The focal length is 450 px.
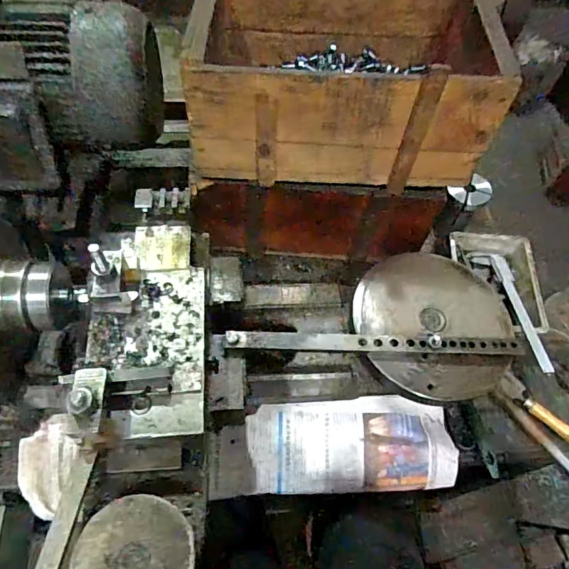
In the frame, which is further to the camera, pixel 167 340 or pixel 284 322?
pixel 284 322

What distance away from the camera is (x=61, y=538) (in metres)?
0.370

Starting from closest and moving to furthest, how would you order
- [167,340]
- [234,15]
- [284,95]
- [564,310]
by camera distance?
[167,340]
[284,95]
[234,15]
[564,310]

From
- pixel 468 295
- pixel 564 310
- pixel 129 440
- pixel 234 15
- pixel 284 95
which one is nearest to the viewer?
pixel 129 440

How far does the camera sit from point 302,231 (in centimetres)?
72.9

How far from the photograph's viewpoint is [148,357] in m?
0.432

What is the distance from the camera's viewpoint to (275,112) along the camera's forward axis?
0.506m

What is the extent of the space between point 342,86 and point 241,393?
341mm

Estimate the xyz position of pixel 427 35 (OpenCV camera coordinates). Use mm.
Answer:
(204, -355, 657)

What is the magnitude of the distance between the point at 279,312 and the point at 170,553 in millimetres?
293

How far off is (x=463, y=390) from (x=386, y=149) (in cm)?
29.1

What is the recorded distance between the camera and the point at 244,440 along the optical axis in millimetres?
563

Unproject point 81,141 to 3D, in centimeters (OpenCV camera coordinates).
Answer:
(-27.7, -19.5, 61.3)

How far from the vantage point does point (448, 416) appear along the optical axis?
2.025 ft

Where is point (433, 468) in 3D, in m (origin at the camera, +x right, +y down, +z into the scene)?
(0.188, 0.233, 0.576)

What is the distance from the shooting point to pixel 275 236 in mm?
733

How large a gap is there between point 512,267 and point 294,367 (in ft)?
1.426

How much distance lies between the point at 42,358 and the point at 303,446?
333 millimetres

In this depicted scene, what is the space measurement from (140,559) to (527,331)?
0.565 meters

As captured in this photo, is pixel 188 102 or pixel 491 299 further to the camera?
pixel 491 299

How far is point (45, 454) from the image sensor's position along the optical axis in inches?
21.98

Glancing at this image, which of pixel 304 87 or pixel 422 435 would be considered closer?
pixel 304 87

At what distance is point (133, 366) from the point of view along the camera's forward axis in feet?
1.399
